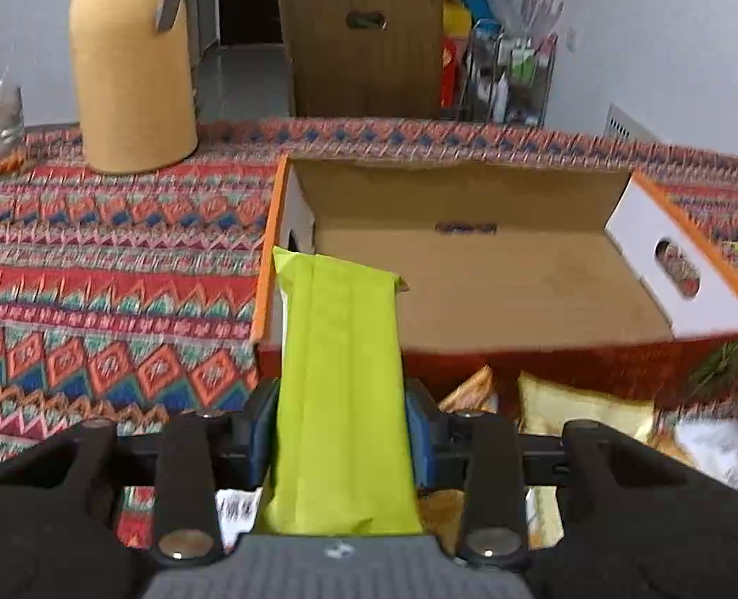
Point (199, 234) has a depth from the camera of 18 in.
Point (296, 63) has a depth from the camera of 42 in.
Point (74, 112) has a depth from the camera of 97 in.
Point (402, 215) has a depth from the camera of 18 in.
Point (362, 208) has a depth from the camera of 18 in.
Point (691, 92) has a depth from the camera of 43 in.
